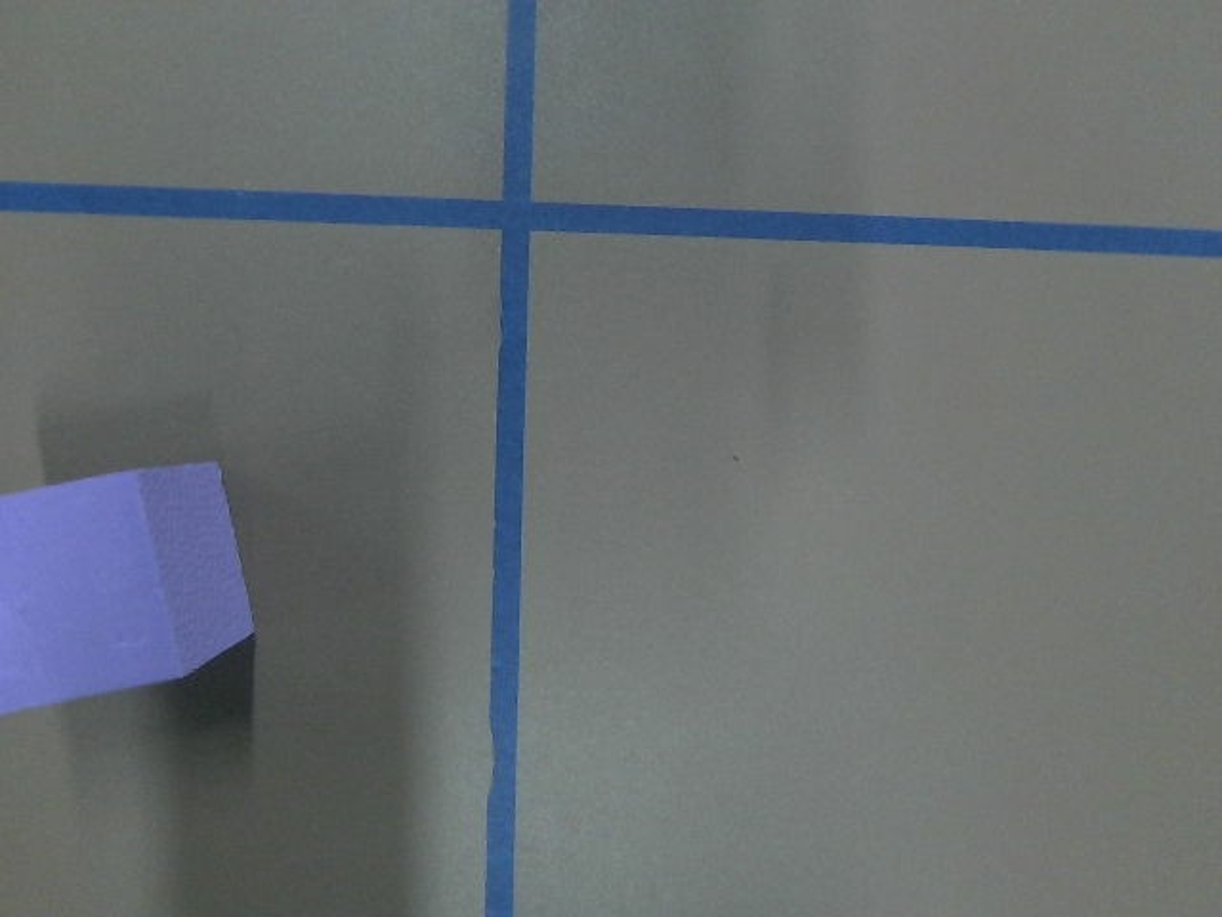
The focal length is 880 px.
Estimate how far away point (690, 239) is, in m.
0.317
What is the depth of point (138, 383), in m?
0.307
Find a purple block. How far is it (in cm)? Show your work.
Pixel: (117, 583)
Edge pixels: (88, 477), (131, 689)
Size in the image = √((131 - 88)² + (689 - 477)²) = 216 px
True size ≈ 6.1 cm
Distance from the camera = focal length · true size / size in the image = 880 · 6.1 / 216 = 24.9 cm
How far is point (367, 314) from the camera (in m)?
0.311
